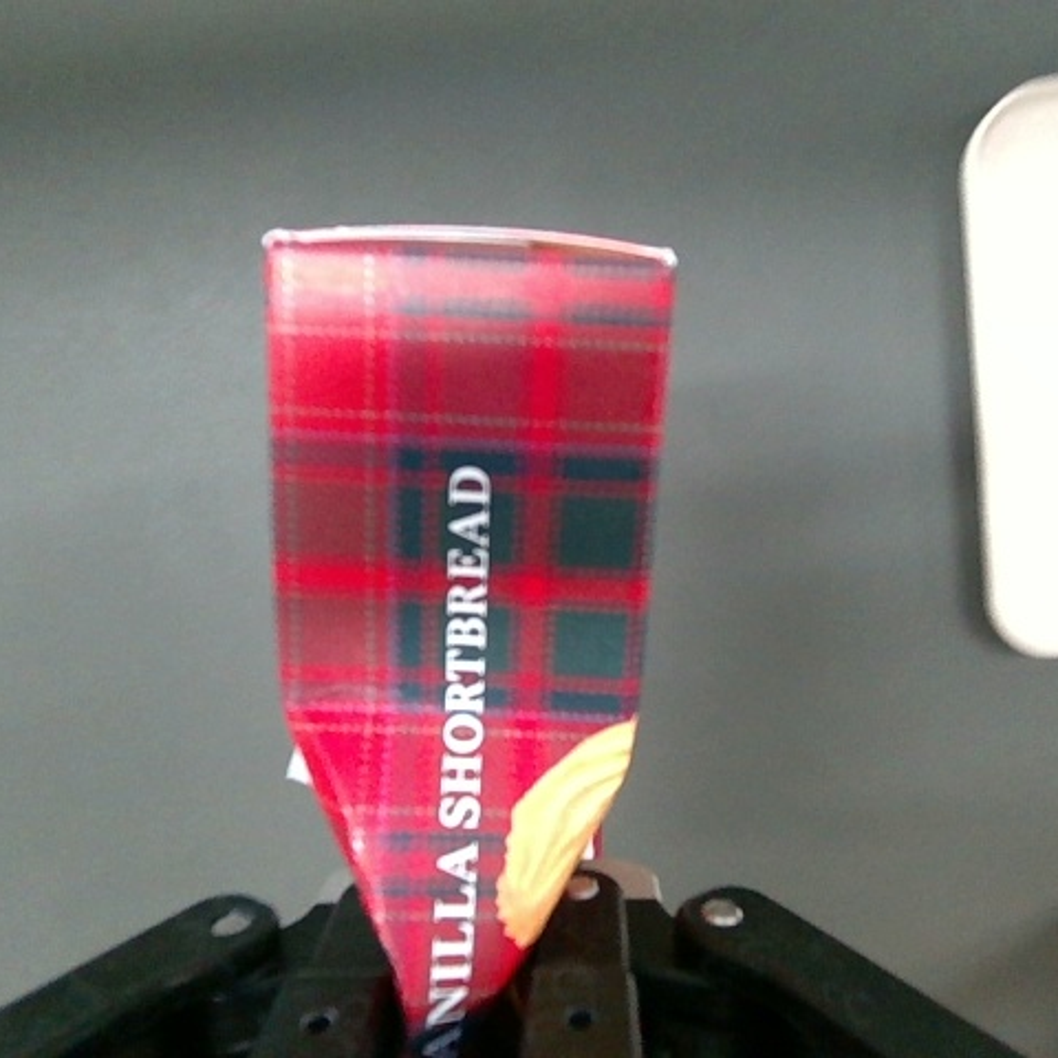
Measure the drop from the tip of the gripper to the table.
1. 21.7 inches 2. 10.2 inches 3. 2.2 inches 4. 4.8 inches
2.
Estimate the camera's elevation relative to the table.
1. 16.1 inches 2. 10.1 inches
1.
